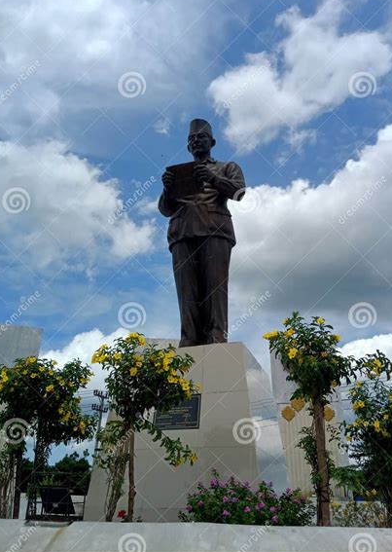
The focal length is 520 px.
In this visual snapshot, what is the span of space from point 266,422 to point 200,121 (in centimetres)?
494

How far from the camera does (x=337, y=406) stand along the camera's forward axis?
13749 millimetres

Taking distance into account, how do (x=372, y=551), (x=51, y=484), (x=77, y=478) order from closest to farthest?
(x=372, y=551)
(x=51, y=484)
(x=77, y=478)

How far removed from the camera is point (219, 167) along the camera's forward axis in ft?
26.9

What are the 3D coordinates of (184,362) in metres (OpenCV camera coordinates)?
(-0.12, 0.91, 5.42)

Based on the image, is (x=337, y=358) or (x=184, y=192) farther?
(x=184, y=192)

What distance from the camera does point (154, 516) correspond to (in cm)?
592

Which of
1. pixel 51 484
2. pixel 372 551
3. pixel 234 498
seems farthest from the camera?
pixel 51 484

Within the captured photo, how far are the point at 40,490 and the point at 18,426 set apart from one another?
86cm

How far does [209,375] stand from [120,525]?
306 cm

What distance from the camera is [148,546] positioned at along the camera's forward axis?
12.1 ft

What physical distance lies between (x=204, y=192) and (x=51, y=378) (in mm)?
3693

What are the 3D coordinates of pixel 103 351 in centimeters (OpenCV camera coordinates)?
(-99, 81, 550)

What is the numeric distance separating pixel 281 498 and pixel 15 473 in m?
3.16

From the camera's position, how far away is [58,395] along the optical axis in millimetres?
6338

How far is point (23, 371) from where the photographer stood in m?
6.30

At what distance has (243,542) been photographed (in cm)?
358

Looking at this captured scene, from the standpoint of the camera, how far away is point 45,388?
6.28m

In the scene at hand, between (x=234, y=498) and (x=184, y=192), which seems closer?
(x=234, y=498)

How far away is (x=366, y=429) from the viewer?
6589mm

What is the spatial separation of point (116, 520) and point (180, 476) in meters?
0.86

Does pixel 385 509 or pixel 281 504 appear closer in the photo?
pixel 281 504

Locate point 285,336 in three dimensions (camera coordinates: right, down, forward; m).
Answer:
(0.99, 0.67, 5.73)
